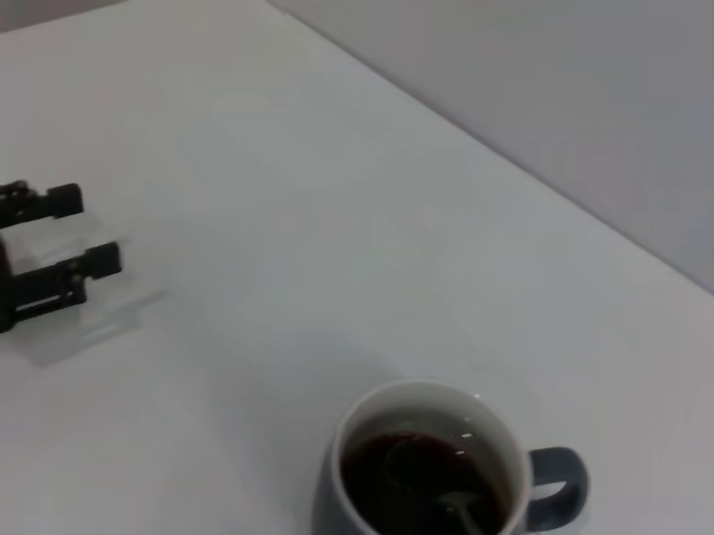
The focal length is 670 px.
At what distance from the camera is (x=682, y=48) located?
385 millimetres

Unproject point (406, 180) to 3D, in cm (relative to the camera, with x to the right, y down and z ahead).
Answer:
(3.3, -6.9, 52.2)

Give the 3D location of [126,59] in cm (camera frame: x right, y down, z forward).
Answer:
(-21.0, -18.6, 60.3)

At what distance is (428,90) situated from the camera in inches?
22.52

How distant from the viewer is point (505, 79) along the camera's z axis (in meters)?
0.50

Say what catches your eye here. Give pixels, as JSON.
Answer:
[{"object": "blue spoon", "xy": [446, 499]}]

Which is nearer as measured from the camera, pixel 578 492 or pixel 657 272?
pixel 578 492

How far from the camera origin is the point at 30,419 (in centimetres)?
35.9

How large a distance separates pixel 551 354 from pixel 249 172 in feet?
0.84

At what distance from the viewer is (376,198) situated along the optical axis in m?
0.50

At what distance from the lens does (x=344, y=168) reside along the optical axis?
525 mm

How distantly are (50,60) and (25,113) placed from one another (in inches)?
3.11

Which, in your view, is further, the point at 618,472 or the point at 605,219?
the point at 605,219

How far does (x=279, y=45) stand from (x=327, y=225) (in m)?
0.25

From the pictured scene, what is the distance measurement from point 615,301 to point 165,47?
0.45 m

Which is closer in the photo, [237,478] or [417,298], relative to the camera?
[237,478]

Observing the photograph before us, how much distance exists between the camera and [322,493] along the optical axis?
1.129 feet

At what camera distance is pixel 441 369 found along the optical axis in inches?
15.85
